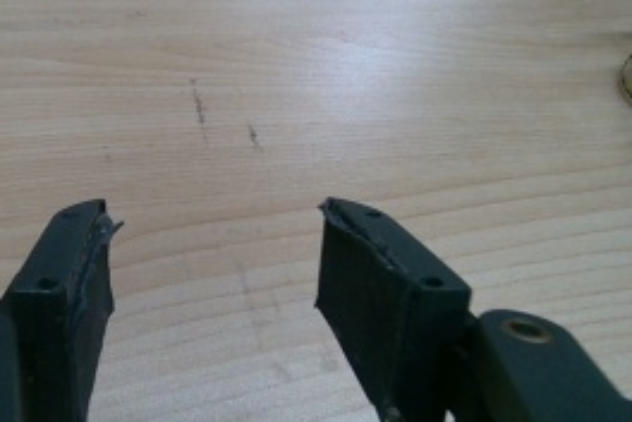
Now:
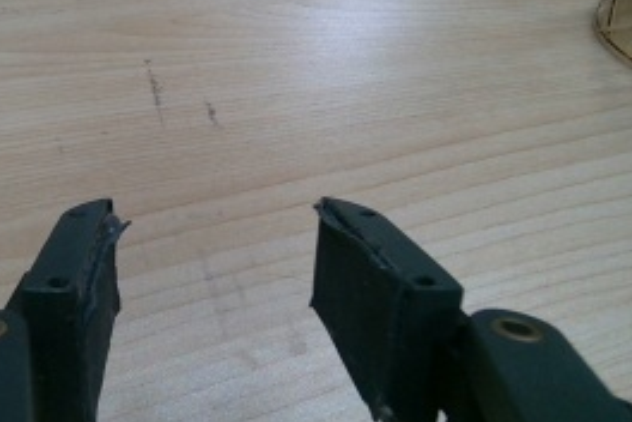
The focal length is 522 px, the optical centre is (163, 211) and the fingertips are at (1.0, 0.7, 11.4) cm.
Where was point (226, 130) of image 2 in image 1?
[266, 153]
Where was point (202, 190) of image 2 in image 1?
[242, 207]
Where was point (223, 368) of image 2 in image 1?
[258, 378]
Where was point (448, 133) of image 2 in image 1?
[477, 172]
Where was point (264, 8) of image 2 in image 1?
[305, 40]
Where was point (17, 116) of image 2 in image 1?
[68, 122]
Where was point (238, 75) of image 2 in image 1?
[278, 101]
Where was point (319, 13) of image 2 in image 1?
[358, 49]
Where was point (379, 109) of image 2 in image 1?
[412, 144]
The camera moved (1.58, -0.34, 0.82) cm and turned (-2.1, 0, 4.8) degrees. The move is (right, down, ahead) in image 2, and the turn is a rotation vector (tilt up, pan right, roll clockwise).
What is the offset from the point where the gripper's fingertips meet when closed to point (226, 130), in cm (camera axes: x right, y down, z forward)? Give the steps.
In image 1: (266, 153)
Lens distortion: small
Without the rotation = (266, 153) rotated by (2.1, 0, -4.8) degrees = (260, 125)
Disparity in x = 260 - 226 = 34 px
Pixels from centre = 260 - 163 = 97 px
Depth = (focal length * move right - pixels from centre * move ahead) / disparity = (522 * 1.58 - 97 * 0.82) / 34 = (824.76 - 79.54) / 34 = 745.22 / 34 = 21.9 cm
Right of the camera = (x - centre x) * depth / focal length = (226 - 163) * 21.9 / 522 = 2.6 cm
Down from the camera = (y - centre y) * depth / focal length = (130 - 211) * 21.9 / 522 = -3.4 cm
Offset = (right, down, depth) - fingertips = (2.6, -3.4, 21.9) - (1.0, 0.7, 11.4) = (1.6, -4.1, 10.5) cm
If I closed now, would that point be between the fingertips? no
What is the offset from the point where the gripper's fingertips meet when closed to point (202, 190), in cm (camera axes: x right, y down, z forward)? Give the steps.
In image 1: (242, 207)
Lens distortion: small
Without the rotation = (242, 207) rotated by (2.1, 0, -4.8) degrees = (241, 181)
Disparity in x = 241 - 202 = 39 px
Pixels from centre = 241 - 163 = 78 px
Depth = (focal length * move right - pixels from centre * move ahead) / disparity = (522 * 1.58 - 78 * 0.82) / 39 = (824.76 - 63.96) / 39 = 760.8 / 39 = 19.5 cm
Right of the camera = (x - centre x) * depth / focal length = (202 - 163) * 19.5 / 522 = 1.5 cm
Down from the camera = (y - centre y) * depth / focal length = (190 - 211) * 19.5 / 522 = -0.8 cm
Offset = (right, down, depth) - fingertips = (1.5, -0.8, 19.5) - (1.0, 0.7, 11.4) = (0.5, -1.5, 8.1) cm
If I closed now, would that point be between the fingertips? no
